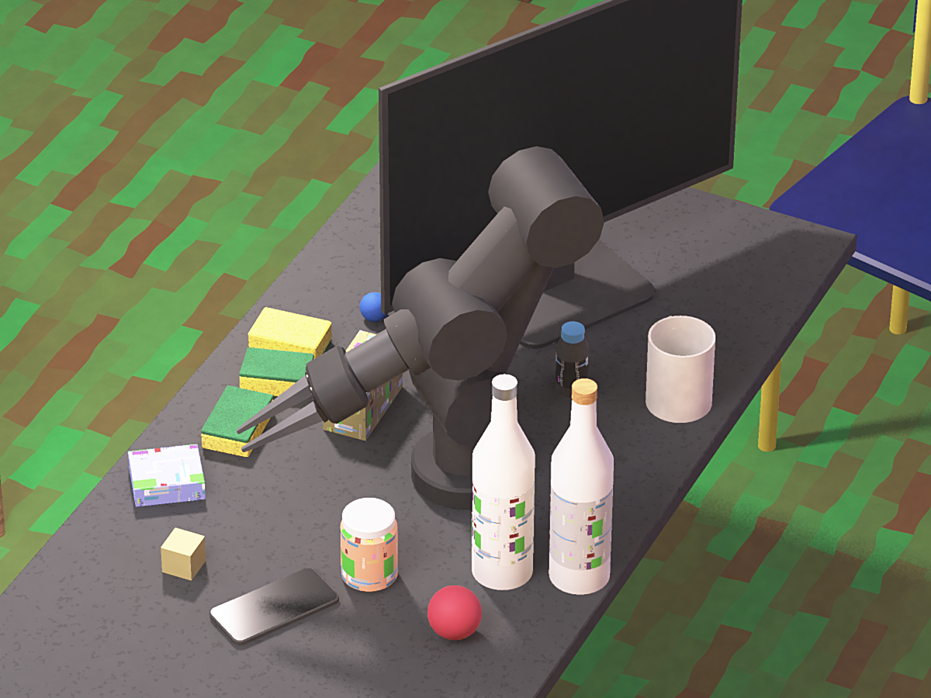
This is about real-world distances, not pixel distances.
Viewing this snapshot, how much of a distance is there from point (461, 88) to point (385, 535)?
60.2 centimetres

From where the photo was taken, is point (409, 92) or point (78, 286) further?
point (78, 286)

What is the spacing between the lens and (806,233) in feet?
18.433

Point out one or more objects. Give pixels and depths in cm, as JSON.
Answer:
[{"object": "mug", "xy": [680, 368], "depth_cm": 523.7}, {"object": "ball", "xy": [372, 307], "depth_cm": 543.2}]

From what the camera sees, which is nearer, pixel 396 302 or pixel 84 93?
pixel 396 302

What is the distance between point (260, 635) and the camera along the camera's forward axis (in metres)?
4.962

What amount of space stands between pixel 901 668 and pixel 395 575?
1.241 meters

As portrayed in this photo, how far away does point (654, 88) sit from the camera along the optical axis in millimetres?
5395

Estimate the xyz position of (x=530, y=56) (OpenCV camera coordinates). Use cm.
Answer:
(8.3, -37.7, 522.2)

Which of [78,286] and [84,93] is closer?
[78,286]

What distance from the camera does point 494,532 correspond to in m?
4.979

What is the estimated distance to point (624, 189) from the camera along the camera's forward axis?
17.938 feet

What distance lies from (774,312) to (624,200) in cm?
25.4

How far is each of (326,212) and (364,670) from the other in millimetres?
2083

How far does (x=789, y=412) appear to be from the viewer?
6489 mm

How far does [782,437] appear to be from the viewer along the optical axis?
6440mm

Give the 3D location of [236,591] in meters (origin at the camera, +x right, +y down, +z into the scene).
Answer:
(-0.284, 0.301, 5.033)

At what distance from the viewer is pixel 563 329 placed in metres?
5.288
